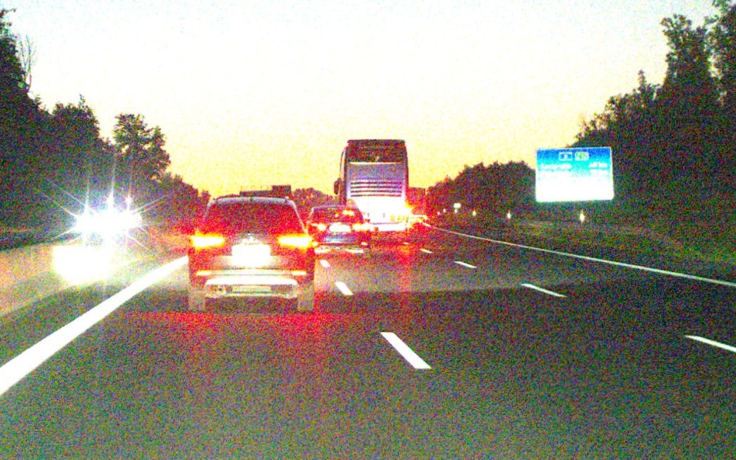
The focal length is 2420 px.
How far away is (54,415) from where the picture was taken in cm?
1730

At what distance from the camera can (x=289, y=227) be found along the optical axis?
31.7 m

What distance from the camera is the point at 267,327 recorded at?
1155 inches

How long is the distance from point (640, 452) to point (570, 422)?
195 centimetres

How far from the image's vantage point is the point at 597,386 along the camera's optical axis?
2040 cm

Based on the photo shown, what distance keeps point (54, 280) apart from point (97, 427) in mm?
21006

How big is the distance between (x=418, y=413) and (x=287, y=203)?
46.4ft

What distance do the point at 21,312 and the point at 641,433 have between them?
52.5ft

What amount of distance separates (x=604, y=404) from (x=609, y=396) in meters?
1.06

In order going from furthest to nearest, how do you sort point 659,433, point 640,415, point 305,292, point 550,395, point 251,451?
1. point 305,292
2. point 550,395
3. point 640,415
4. point 659,433
5. point 251,451

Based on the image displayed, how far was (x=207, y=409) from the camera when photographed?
18035mm

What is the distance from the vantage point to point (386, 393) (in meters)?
19.8

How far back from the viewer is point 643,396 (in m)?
19.6

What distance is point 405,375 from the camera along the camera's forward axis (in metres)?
21.8

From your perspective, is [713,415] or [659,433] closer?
[659,433]

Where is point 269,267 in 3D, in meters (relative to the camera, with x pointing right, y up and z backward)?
(-1.28, -0.49, -31.38)

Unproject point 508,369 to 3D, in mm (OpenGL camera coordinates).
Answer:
(1301, -1289, -22496)

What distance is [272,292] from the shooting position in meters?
31.4

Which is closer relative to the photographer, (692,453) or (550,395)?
(692,453)

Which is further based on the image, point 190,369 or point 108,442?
point 190,369

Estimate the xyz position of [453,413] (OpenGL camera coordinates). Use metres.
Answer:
(0.62, -1.34, -17.77)

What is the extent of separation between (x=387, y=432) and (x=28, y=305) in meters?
16.6

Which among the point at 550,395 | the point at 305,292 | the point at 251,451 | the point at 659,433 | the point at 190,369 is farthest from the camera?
the point at 305,292
